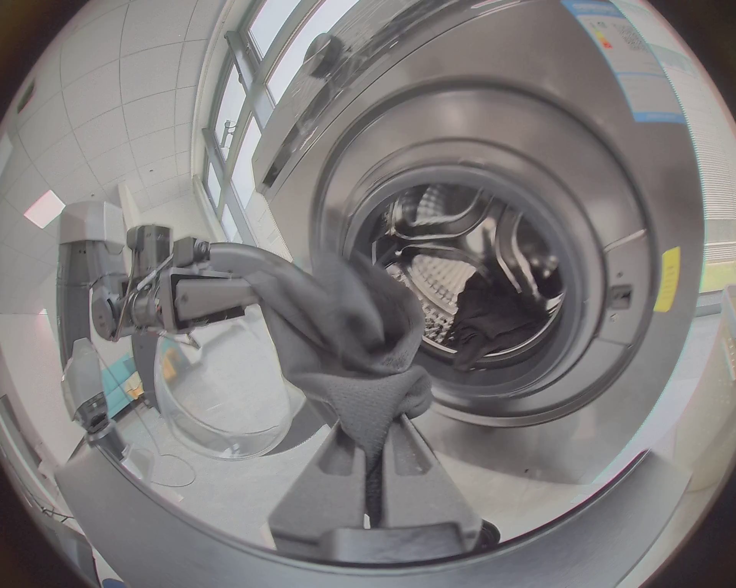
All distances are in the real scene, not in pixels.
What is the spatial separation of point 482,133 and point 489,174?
3.6cm

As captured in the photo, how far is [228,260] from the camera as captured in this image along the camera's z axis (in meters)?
0.277

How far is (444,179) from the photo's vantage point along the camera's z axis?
0.156 meters

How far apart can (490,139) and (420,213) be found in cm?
38.9

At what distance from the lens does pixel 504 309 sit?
36.0cm

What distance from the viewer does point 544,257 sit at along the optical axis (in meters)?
0.346

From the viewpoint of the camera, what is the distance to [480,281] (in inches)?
18.36

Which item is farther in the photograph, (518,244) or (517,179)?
(518,244)

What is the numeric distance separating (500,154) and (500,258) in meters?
0.332

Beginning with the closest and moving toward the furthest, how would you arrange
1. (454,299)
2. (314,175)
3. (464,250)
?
(314,175), (464,250), (454,299)

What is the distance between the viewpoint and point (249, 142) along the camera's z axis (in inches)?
56.61

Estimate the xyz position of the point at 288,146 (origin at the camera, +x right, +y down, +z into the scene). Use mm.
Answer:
(-117, -216, 239)

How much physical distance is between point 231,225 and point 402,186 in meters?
3.453

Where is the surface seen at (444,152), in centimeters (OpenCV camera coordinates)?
(6.8, -12.6, 14.7)

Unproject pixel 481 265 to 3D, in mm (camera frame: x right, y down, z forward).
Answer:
(270, -68, 438)

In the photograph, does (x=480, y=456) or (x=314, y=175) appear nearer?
(x=314, y=175)

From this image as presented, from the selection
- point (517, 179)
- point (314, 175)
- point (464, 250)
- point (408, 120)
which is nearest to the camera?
point (517, 179)

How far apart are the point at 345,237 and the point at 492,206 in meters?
0.319

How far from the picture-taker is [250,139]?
141.0 centimetres

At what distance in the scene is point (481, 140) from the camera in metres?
0.124

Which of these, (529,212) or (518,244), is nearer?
(529,212)

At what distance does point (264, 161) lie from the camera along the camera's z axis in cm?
28.9

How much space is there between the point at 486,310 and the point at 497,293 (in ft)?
0.270
